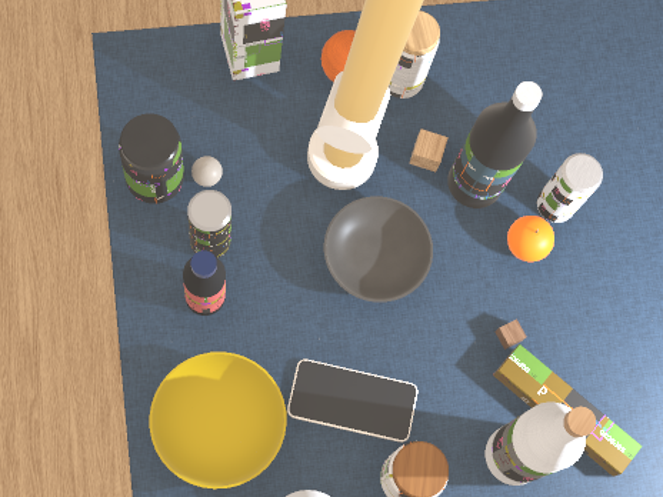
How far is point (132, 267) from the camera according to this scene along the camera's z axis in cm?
156.7

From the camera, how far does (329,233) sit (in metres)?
1.57

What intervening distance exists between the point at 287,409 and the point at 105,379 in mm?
777

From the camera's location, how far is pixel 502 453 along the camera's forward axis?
1.45m

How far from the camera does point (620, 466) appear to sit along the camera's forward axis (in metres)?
1.52

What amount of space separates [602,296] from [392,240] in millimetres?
290

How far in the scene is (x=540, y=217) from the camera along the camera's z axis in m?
1.59

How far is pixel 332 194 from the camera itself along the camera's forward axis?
161.9 cm

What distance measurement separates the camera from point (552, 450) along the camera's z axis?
1326mm

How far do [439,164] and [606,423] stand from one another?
39.8 centimetres

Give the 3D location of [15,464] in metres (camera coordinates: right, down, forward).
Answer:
(-0.560, 0.383, 2.159)

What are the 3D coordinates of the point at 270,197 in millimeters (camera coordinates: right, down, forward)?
(-81, -68, 1610)

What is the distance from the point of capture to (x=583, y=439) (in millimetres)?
1350

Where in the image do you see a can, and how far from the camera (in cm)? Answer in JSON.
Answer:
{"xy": [210, 222], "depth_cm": 145.4}

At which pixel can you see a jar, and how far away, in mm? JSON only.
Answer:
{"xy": [152, 157], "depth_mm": 1466}

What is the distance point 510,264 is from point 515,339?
11.0cm
